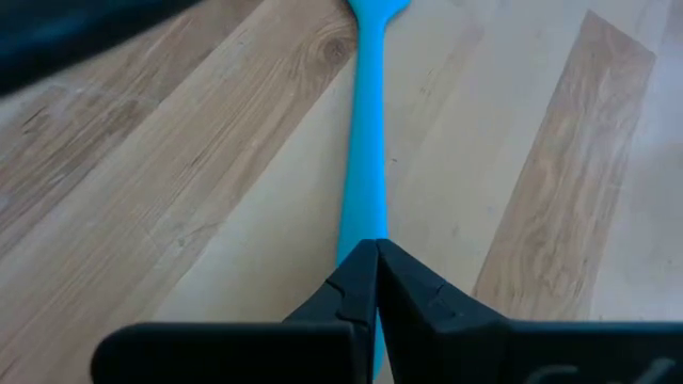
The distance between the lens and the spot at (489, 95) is 154 millimeters.
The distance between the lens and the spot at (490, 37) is 164 millimeters.
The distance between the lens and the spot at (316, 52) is 140 millimeters.
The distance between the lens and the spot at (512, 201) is 142 millimeters.
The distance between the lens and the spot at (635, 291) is 144 millimeters.
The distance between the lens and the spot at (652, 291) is 146 millimeters.
